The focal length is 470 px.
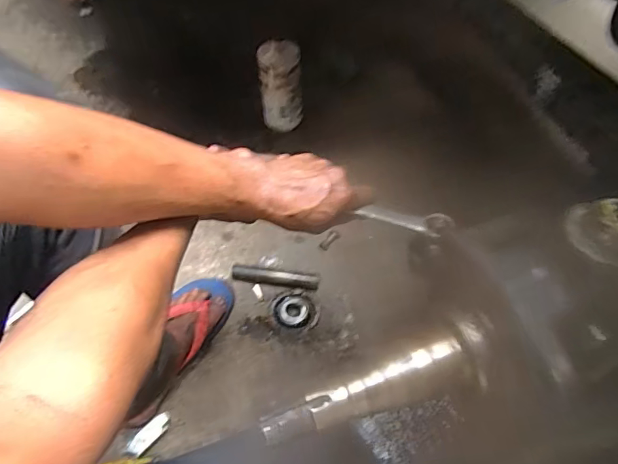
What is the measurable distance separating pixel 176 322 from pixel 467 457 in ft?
1.596

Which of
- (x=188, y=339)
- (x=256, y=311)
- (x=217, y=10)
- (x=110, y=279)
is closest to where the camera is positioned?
(x=110, y=279)

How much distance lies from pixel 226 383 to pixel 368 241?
362 millimetres

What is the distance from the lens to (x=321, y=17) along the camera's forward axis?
1.485 m

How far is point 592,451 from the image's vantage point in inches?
23.77

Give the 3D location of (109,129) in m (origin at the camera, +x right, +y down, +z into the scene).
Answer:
(-0.137, -0.070, 0.329)

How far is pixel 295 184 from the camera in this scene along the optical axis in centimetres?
46.2

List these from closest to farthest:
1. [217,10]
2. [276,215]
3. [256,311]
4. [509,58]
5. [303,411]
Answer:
[303,411] < [276,215] < [509,58] < [256,311] < [217,10]

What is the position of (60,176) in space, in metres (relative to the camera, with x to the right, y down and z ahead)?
(-0.155, -0.035, 0.300)

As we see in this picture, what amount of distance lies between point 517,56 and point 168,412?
0.709 meters

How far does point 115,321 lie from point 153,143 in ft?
0.439

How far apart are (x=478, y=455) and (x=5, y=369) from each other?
628 mm

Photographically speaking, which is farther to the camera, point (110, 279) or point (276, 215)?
point (276, 215)

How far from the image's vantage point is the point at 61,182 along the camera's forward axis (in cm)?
30.3

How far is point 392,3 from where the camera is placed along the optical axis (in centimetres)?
139.1

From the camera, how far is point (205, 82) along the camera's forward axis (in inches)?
68.47

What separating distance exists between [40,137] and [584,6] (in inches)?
33.52

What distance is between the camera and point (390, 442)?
0.695m

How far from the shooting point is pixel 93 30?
133.6cm

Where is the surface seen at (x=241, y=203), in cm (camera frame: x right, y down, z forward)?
(-6.0, -2.6, 42.3)

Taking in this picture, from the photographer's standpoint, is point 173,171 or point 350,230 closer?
point 173,171

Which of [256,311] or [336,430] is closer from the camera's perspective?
[336,430]

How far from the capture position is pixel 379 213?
50.1 cm
